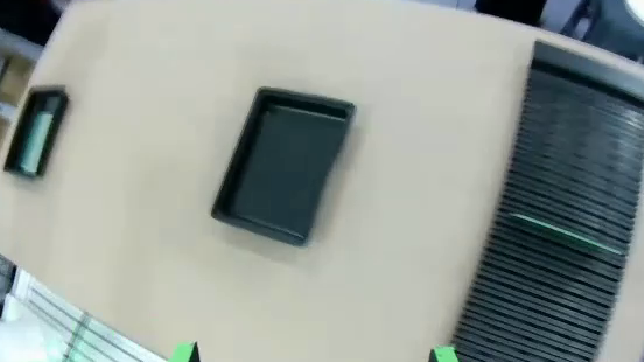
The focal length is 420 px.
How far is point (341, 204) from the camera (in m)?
0.513
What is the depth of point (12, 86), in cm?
156.2
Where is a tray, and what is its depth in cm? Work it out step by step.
Position in the image: (293, 133)
Endpoints: (256, 232), (308, 95)
Apparent size = sqrt((308 - 256)^2 + (232 - 95)^2) = 147 px
Real size ≈ 18.9 cm
Depth = focal length * real size / apparent size = 420 * 18.9 / 147 = 54.0 cm
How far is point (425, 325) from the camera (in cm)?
46.6
